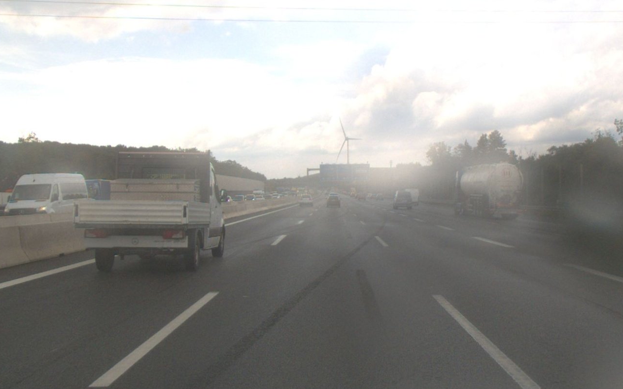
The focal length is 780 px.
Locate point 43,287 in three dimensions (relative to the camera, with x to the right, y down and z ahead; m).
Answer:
(-4.41, 1.46, 13.20)

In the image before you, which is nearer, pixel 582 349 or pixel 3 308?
pixel 582 349

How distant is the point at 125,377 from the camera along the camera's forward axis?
6.74 metres

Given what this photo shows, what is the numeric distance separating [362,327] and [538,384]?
3.07m

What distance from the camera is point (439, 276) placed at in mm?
15014

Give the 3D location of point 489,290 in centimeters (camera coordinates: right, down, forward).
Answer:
(294, 151, 1286)

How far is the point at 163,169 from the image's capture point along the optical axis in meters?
15.5

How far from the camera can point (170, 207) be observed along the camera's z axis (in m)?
12.8

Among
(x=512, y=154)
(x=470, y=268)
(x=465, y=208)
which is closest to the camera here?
(x=470, y=268)

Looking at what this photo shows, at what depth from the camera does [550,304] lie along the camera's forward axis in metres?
11.3

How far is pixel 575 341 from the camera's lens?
8168mm

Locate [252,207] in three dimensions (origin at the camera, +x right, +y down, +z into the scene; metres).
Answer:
(-4.86, 1.04, 65.01)

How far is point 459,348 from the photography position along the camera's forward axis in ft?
25.8

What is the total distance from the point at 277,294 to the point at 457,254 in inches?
367

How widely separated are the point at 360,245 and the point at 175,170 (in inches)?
388

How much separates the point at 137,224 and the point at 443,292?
5.02 m

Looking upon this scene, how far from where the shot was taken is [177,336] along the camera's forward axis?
861 centimetres

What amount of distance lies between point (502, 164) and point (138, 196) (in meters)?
40.9

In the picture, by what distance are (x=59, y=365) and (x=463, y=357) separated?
3.77 m

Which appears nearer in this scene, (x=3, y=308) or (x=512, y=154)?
(x=3, y=308)

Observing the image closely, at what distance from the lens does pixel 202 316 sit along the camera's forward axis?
9.99 m

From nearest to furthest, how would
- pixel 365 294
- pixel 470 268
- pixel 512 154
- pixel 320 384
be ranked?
pixel 320 384 → pixel 365 294 → pixel 470 268 → pixel 512 154

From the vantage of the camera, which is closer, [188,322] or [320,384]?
[320,384]
